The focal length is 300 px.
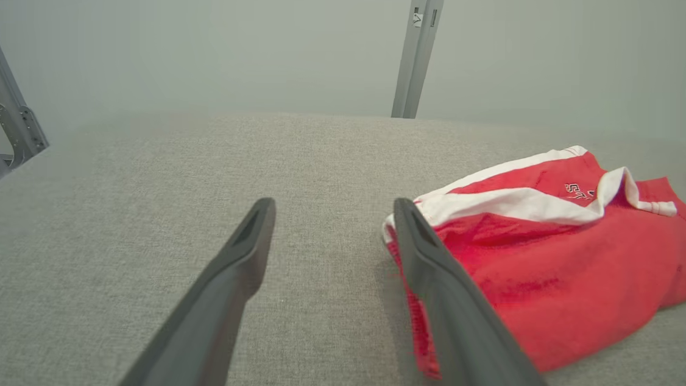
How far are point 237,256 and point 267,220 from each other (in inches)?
0.71

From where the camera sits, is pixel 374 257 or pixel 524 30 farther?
pixel 524 30

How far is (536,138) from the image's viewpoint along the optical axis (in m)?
0.44

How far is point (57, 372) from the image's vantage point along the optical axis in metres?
0.15

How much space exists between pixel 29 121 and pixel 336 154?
946mm

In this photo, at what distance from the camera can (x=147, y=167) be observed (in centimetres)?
29.5

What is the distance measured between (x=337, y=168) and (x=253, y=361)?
201 mm

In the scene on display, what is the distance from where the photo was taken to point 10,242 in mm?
208

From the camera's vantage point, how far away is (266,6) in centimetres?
62.8

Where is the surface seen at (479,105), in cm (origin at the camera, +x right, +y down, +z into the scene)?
(35.9, -23.1, 79.4)

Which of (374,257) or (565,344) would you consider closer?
(565,344)

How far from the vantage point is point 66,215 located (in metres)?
0.23

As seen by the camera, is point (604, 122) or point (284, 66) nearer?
point (284, 66)

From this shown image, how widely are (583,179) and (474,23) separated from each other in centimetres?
51.5

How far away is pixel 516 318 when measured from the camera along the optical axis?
0.523ft

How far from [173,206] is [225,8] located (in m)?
0.57

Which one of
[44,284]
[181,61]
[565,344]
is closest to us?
[565,344]

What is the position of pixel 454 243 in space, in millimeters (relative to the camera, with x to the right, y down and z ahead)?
(72, 32, 194)

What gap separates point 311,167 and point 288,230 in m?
0.10

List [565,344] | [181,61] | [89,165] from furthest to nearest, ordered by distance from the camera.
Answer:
[181,61] → [89,165] → [565,344]

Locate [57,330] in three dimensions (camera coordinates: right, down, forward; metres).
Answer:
(-0.172, 0.083, 0.162)

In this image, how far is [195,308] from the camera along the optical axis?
0.06 m

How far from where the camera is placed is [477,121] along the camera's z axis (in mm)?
816
